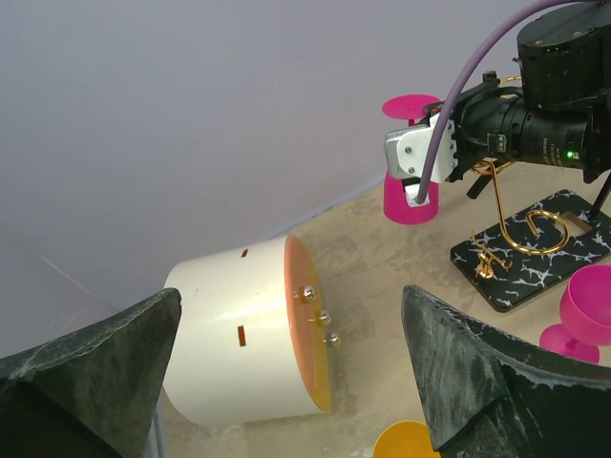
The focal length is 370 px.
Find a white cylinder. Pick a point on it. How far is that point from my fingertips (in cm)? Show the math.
Where the fingertips would meet: at (289, 294), depth ≈ 14.8 cm
White cylinder: at (249, 362), depth ≈ 40.8 cm
Forward = object depth - fingertip depth = 40.8 - 14.8 = 26.0 cm
Right of the fingertips ≈ -5.9 cm
Down from the fingertips ≈ 11.8 cm
Distance = √(forward² + right² + down²) = √(26.0² + (-5.9)² + 11.8²) = 29.2 cm
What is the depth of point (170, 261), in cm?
76.2
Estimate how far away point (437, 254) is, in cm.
69.2
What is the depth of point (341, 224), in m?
0.79
